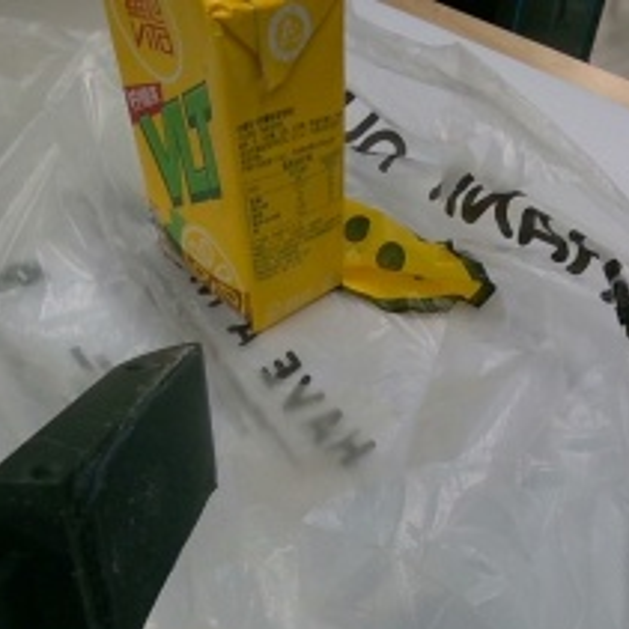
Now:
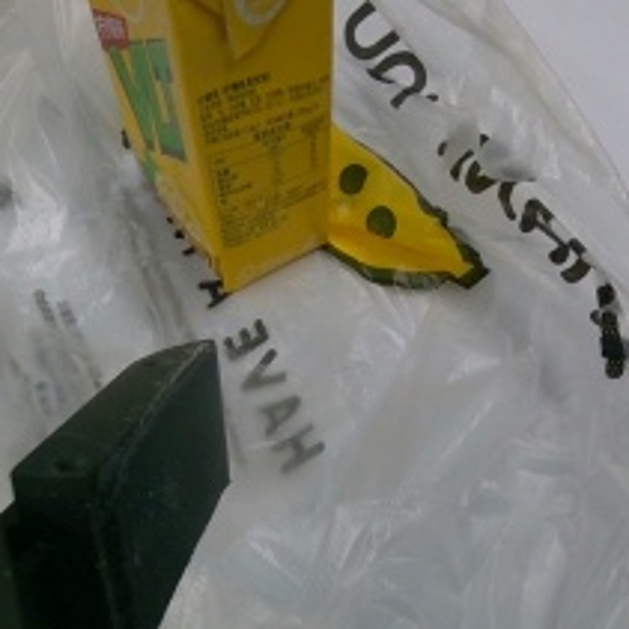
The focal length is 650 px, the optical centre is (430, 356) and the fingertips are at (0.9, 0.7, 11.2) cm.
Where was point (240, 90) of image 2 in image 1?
[270, 122]
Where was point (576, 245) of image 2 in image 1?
[576, 235]
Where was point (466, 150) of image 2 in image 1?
[456, 186]
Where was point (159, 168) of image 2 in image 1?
[187, 221]
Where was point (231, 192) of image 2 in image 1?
[262, 221]
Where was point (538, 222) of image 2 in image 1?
[535, 230]
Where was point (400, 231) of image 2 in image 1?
[410, 261]
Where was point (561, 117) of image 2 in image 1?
[540, 134]
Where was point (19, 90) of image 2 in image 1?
[46, 182]
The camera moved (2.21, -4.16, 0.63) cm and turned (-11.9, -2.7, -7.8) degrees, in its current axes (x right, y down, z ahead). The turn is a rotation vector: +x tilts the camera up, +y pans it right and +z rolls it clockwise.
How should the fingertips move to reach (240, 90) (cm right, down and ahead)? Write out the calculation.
Match in image 1: (270, 122)
Lens distortion: small
Corrected for the turn = (270, 122) rotated by (11.9, 2.7, 7.8) degrees = (333, -62)
Disparity in y = -62 - 90 = -152 px
Pixels from centre = -62 - 356 = -418 px
Depth = (focal length * move down - pixels from centre * move ahead) / disparity = (650 * (-4.16) - (-418) * 0.63) / (-152) = (-2704 - (-263.34)) / (-152) = -2440.66 / (-152) = 16.1 cm
Right of the camera = (x - centre x) * depth / focal length = (240 - 430) * 16.1 / 650 = -4.7 cm
Down from the camera = (y - centre y) * depth / focal length = (90 - 356) * 16.1 / 650 = -6.6 cm
From the fingertips = (right, down, depth) - fingertips = (-4.7, -6.6, 16.1) - (0.9, 0.7, 11.2) = (-5.6, -7.3, 4.9) cm
Between the fingers? no
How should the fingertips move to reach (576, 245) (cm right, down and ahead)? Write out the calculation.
Match in image 1: (576, 235)
Lens distortion: small
Corrected for the turn = (576, 235) rotated by (11.9, 2.7, 7.8) degrees = (644, 111)
Disparity in y = 111 - 245 = -134 px
Pixels from centre = 111 - 356 = -245 px
Depth = (focal length * move down - pixels from centre * move ahead) / disparity = (650 * (-4.16) - (-245) * 0.63) / (-134) = (-2704 - (-154.35)) / (-134) = -2549.65 / (-134) = 19.0 cm
Right of the camera = (x - centre x) * depth / focal length = (576 - 430) * 19.0 / 650 = 4.3 cm
Down from the camera = (y - centre y) * depth / focal length = (245 - 356) * 19.0 / 650 = -3.2 cm
From the fingertips = (right, down, depth) - fingertips = (4.3, -3.2, 19.0) - (0.9, 0.7, 11.2) = (3.4, -3.9, 7.8) cm
Between the fingers? no
